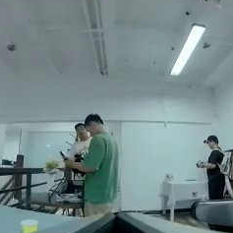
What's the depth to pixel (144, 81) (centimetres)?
Around 386.7 centimetres.
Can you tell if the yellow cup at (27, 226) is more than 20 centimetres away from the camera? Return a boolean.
True
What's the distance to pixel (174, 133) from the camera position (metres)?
Around 3.477 metres.
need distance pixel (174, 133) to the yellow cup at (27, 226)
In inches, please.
Around 138.6 inches.
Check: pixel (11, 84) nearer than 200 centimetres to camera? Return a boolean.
False
